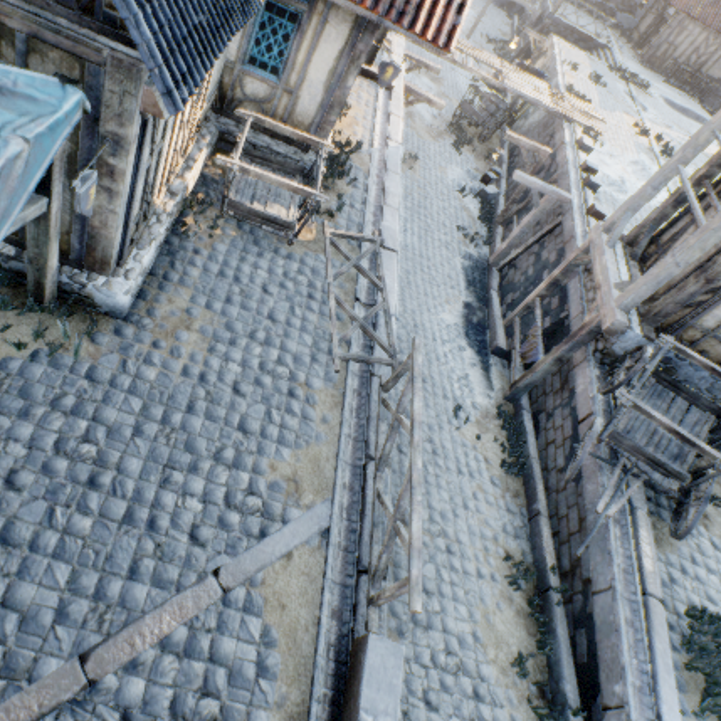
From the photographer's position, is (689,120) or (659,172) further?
(689,120)

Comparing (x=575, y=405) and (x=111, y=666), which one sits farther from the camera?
(x=575, y=405)

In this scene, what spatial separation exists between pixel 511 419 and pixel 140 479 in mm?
8895

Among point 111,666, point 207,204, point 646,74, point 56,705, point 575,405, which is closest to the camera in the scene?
point 56,705

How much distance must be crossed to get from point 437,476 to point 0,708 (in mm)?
7438

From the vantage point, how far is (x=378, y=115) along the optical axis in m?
13.8

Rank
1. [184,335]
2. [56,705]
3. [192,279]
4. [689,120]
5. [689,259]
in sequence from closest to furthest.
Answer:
1. [56,705]
2. [184,335]
3. [192,279]
4. [689,259]
5. [689,120]

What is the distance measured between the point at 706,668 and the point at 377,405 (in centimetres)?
528

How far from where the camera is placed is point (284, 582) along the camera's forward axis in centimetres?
613

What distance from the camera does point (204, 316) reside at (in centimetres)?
763

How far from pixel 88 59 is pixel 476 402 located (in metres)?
10.3

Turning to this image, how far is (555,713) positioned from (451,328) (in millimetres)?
8578

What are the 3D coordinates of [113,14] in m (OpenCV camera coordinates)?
(-2.28, -3.21, 4.45)

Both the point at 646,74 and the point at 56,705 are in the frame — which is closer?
the point at 56,705

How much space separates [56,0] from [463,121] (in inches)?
904

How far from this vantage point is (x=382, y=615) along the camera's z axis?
20.7 ft

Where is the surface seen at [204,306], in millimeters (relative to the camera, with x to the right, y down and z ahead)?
(-2347, -818, 7730)

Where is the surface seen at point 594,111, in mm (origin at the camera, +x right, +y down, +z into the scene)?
(9132, -9961, 21704)

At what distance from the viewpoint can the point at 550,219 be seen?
54.7 ft

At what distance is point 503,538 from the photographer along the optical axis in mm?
10106

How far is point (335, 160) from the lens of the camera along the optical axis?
11.3 meters

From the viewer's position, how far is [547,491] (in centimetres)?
1098

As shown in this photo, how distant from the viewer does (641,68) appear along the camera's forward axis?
1237 inches
